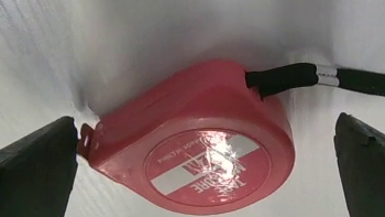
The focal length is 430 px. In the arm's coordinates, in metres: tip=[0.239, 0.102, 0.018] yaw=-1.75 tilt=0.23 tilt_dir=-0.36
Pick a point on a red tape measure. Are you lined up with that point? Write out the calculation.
Red tape measure: pixel (197, 151)
Going straight down, the gripper lands at: (208, 125)
Offset right in the image ≈ -0.004 m
Offset up in the image ≈ 0.004 m
Image right, in the arm's axes = (cos(yaw), sin(yaw)) = (cos(-1.75), sin(-1.75)) = (-0.178, -0.984)
Image up, in the arm's axes = (-sin(yaw), cos(yaw)) = (0.984, -0.178)
Move = offset right * image right + offset up * image up = -0.004 * (-0.178, -0.984) + 0.004 * (0.984, -0.178) = (0.005, 0.003) m
Goal = tip + move = (0.239, 0.102) + (0.005, 0.003) = (0.244, 0.105) m
Distance to move = sqrt(0.005^2 + 0.003^2) = 0.006 m
Lined up (within 0.02 m)? 0.006 < 0.02, so yes
